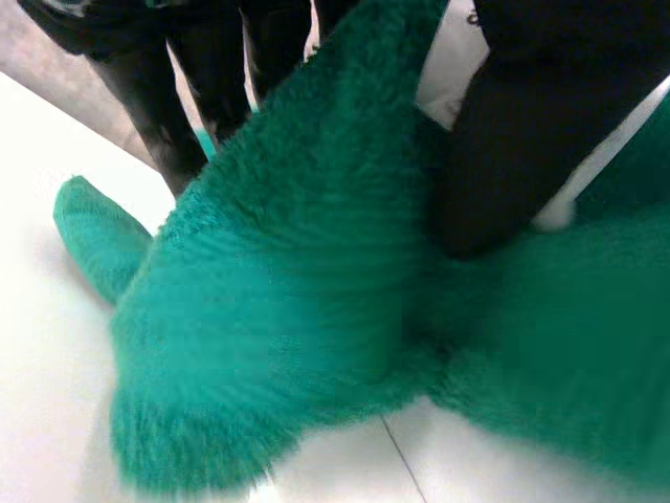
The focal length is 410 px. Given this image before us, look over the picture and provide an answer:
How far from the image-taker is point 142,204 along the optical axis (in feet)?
1.382

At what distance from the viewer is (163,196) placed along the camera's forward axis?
46.8 cm

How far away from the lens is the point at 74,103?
18.42 inches

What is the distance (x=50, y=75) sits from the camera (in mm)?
451

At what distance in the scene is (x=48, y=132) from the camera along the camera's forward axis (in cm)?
40.6

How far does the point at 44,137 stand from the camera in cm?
39.3

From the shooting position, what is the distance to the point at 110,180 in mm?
417

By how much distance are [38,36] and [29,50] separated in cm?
1.8

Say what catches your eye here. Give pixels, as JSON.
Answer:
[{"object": "fleecy cloth", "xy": [315, 294]}]

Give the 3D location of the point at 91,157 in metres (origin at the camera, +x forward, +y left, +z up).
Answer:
(0.427, 0.256, 0.102)

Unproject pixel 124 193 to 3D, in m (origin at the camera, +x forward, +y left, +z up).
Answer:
(0.416, 0.215, 0.063)

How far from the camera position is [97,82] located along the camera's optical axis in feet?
1.532
